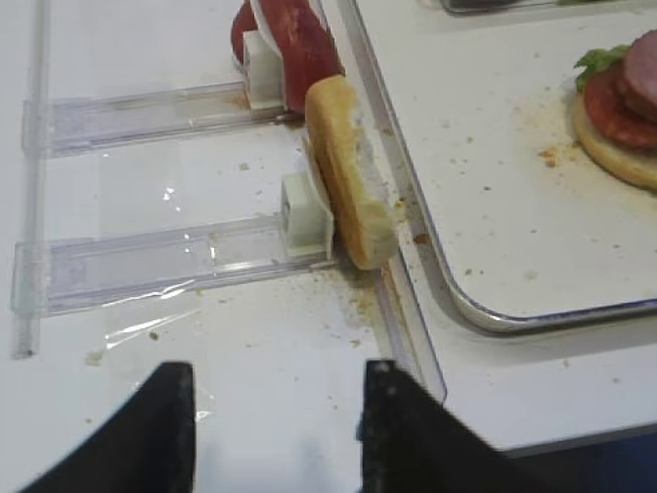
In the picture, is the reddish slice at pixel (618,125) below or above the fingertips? above
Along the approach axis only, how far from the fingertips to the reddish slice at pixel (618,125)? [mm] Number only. 232
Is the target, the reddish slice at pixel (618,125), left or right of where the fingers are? right
